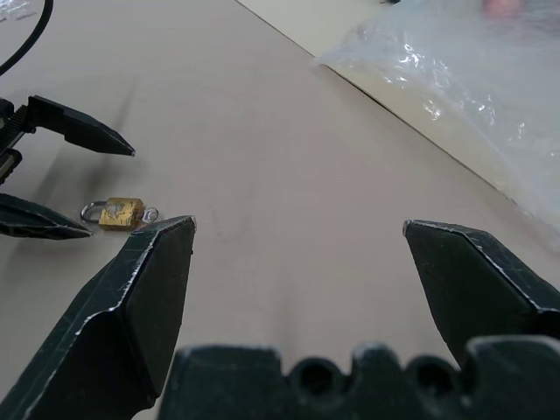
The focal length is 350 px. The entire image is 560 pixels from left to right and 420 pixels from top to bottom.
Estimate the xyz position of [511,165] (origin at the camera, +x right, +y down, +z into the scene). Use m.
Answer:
(0.157, -0.029, 0.229)

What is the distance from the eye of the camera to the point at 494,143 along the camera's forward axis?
23.6 cm

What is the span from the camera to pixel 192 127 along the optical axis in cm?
29.5

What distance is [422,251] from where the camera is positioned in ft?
0.310

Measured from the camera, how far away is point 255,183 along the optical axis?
25.3cm

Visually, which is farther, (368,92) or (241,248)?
(368,92)

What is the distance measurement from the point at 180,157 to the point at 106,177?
2.22 inches

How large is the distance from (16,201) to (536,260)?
30.7 centimetres

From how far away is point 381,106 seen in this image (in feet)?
1.016

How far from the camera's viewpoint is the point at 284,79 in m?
0.342

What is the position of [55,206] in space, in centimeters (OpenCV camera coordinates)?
(-15.3, -0.1, 24.2)

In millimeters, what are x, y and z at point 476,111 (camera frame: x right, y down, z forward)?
(144, -69, 246)

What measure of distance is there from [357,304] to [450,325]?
11.6 cm

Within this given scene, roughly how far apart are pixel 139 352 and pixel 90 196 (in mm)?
216

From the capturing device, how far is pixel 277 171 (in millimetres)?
260

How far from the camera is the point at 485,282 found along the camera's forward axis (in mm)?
68

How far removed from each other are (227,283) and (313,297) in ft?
0.167

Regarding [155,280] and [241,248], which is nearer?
[155,280]

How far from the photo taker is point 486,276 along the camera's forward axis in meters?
0.068

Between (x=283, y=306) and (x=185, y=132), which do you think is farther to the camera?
(x=185, y=132)

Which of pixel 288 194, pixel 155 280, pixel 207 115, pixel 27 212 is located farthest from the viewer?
pixel 207 115

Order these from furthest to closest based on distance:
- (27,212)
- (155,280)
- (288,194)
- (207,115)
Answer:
(207,115), (288,194), (27,212), (155,280)
